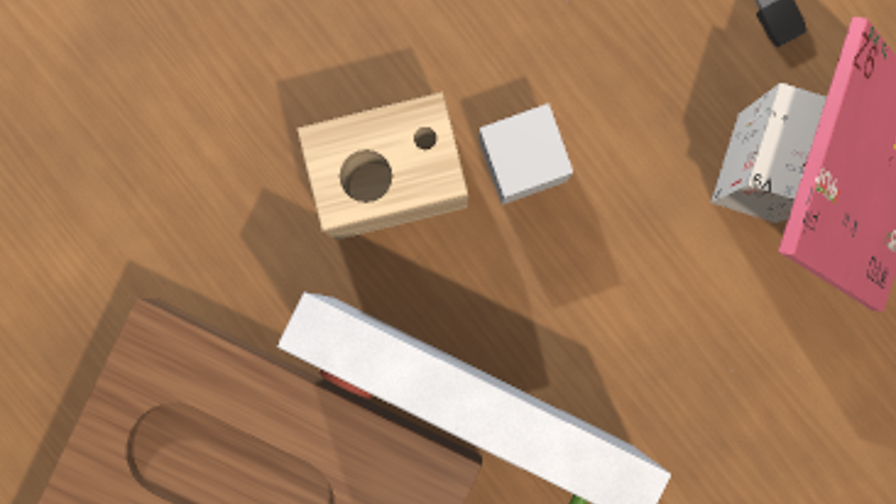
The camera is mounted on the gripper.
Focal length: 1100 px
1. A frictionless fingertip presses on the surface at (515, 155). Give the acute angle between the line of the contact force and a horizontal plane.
90 degrees
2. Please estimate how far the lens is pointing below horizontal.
86 degrees
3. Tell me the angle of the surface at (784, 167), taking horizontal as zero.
0 degrees
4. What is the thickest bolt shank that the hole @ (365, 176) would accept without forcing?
22 millimetres
